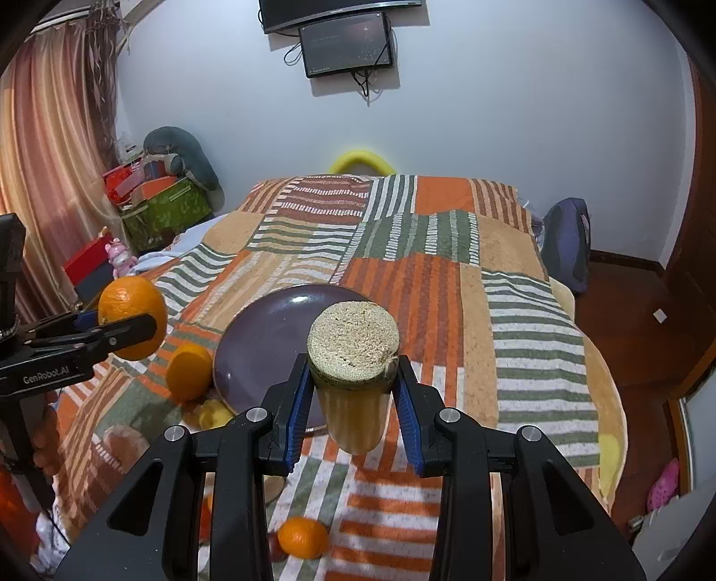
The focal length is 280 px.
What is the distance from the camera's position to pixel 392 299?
1.116ft

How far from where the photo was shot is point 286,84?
103.9cm

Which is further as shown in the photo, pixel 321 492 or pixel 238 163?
pixel 238 163

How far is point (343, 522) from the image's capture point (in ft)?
0.534

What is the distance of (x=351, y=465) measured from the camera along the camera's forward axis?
0.660 ft

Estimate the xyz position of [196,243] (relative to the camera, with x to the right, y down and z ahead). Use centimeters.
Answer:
(-50.6, -17.3, 80.4)

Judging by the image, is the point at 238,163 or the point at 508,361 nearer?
the point at 508,361

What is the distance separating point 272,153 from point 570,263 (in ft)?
5.204

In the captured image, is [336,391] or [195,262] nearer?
[336,391]

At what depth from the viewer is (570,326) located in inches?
10.33

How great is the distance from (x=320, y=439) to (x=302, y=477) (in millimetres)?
39

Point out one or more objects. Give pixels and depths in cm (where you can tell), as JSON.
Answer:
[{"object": "purple plate", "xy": [268, 339], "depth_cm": 30.8}, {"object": "backpack", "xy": [566, 241], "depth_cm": 95.3}, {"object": "small mandarin", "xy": [302, 536]}, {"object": "stuffed toy", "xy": [192, 156], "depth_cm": 126.5}]

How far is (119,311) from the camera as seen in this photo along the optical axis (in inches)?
5.66

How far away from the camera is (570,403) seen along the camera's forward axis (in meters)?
0.196

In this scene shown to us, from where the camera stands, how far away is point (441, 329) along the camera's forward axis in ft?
0.953

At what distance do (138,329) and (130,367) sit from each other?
0.231 m

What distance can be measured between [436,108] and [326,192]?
2.773ft

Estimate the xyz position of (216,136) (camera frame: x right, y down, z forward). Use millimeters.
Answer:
(-777, -929, 1284)
